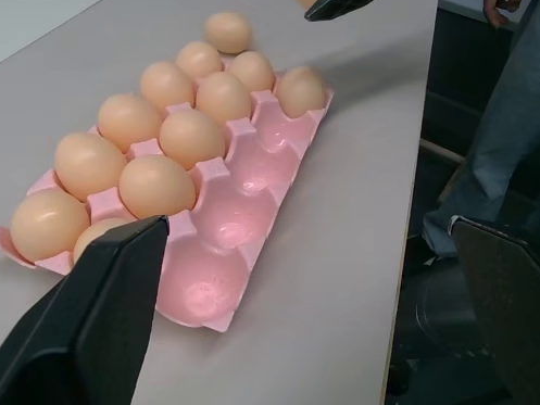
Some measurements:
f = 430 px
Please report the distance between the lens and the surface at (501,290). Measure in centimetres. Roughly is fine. about 8cm
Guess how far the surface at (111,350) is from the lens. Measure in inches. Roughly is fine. about 3in
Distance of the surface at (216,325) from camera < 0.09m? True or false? false
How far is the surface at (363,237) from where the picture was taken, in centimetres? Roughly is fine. about 28cm
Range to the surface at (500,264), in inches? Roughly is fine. about 3in
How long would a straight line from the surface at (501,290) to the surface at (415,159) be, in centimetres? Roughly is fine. about 27cm
